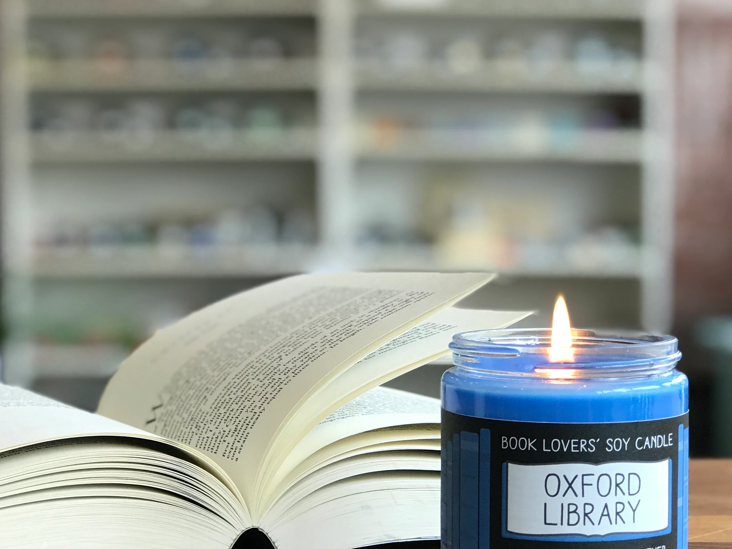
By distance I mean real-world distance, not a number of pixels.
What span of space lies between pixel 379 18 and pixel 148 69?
81cm

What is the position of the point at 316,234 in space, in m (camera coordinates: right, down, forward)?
(-0.16, -0.13, 3.95)

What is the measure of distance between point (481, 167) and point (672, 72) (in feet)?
2.42

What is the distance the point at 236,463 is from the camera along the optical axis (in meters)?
0.57

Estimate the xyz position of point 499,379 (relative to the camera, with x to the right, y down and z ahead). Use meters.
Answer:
(0.05, 0.04, 0.44)

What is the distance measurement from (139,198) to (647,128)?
1722mm

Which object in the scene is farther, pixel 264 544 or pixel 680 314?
pixel 680 314

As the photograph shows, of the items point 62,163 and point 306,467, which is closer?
point 306,467

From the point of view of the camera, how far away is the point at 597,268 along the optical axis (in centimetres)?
392

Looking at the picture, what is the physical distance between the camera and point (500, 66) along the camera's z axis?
3.94 metres

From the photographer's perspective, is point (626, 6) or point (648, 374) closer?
point (648, 374)

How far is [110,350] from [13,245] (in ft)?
1.52

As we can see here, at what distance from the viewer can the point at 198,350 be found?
28.6 inches

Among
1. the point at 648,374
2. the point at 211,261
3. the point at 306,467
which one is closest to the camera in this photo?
the point at 648,374

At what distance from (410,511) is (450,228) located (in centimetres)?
348

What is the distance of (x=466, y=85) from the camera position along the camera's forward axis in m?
3.90

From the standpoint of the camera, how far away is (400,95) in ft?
13.5

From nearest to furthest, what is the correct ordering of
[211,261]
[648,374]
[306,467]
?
1. [648,374]
2. [306,467]
3. [211,261]

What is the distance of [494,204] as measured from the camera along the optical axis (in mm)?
4151

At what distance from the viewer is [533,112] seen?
414 cm

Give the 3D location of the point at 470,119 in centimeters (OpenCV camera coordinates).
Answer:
(35, -52, 403)

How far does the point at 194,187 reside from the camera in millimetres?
4109

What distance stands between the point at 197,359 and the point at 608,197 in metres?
3.59
